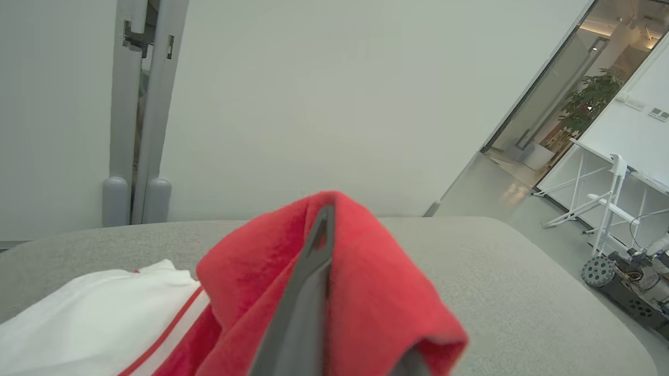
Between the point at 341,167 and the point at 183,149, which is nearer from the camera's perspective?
the point at 183,149

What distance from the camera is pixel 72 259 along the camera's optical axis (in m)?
0.243

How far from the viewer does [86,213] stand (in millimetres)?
522

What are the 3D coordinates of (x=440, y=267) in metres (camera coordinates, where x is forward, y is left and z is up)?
(0.472, -0.177, -0.132)

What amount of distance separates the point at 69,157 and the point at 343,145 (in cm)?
54.1

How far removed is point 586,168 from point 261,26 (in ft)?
12.260

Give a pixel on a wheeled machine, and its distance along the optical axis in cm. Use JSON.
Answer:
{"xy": [639, 285], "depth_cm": 184.7}

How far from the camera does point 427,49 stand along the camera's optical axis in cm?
64.6

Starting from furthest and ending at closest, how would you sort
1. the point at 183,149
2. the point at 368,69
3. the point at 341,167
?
the point at 341,167 → the point at 368,69 → the point at 183,149

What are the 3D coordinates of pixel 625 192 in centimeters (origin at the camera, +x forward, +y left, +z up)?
(263.1, -276.4, -4.0)

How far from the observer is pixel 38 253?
0.779 feet

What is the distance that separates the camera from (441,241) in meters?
0.555

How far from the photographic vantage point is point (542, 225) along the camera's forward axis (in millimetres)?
2656

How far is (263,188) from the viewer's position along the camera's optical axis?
0.695 meters

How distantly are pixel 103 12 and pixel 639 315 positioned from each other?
2907mm

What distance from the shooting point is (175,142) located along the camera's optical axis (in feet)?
1.713

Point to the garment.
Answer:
(374, 295)

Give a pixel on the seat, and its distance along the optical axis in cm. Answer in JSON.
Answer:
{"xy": [536, 285], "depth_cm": 58.0}

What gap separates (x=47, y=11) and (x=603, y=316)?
1136 millimetres

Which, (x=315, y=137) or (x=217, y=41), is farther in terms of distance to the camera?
(x=315, y=137)
